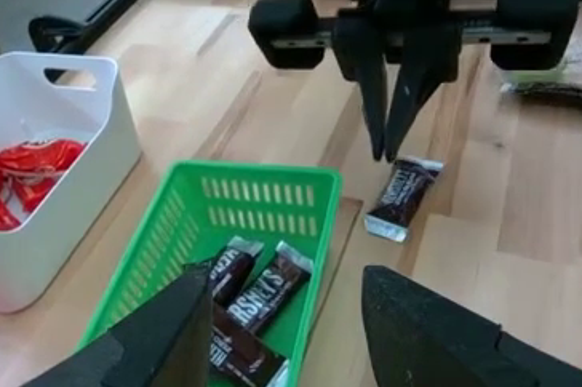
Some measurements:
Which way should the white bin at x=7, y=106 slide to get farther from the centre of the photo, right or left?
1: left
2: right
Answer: 1
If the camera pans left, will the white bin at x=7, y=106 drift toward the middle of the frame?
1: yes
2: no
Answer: 1
